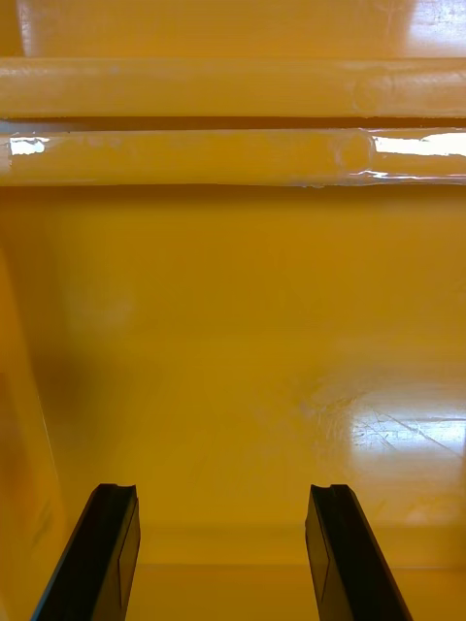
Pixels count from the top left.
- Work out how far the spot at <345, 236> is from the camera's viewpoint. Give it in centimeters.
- It's roughly 18.9 centimeters from the lens.
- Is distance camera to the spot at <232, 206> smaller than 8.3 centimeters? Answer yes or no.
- no
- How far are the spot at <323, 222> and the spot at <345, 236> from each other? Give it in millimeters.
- Just about 13 millimeters.
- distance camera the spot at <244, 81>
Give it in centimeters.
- 10.7 centimeters, roughly.
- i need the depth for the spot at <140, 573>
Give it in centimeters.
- The depth is 27.9 centimeters.
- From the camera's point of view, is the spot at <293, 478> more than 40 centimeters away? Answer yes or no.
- no
